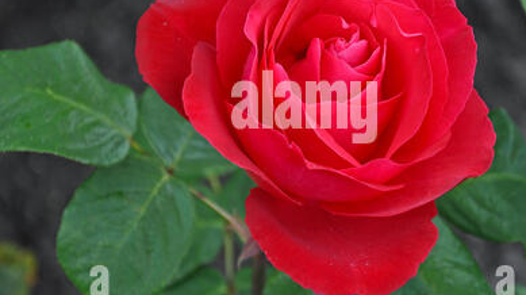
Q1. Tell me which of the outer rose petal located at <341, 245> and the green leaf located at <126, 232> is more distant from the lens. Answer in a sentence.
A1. Seen from the camera, of the outer rose petal located at <341, 245> and the green leaf located at <126, 232> the further one is the green leaf.

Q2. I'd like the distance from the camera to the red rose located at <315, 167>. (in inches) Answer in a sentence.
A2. In camera coordinates, the red rose located at <315, 167> has a depth of 9.0 inches.

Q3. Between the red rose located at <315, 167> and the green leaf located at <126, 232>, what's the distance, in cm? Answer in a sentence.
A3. The 3D distance between the red rose located at <315, 167> and the green leaf located at <126, 232> comes to 8.4 centimeters.

